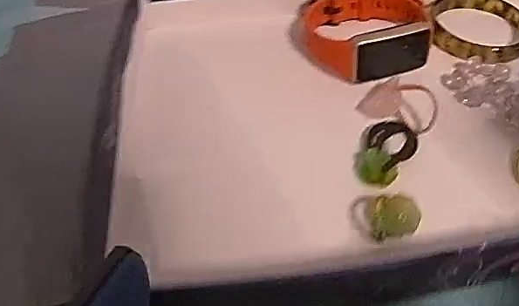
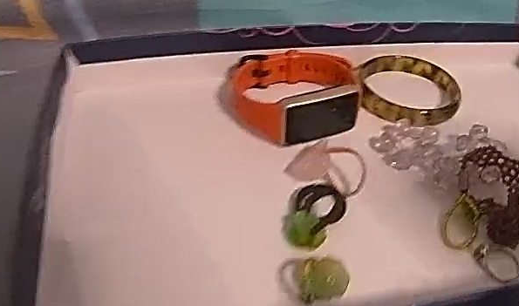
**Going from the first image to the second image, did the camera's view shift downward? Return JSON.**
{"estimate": "no"}

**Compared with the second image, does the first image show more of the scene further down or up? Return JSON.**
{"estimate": "down"}

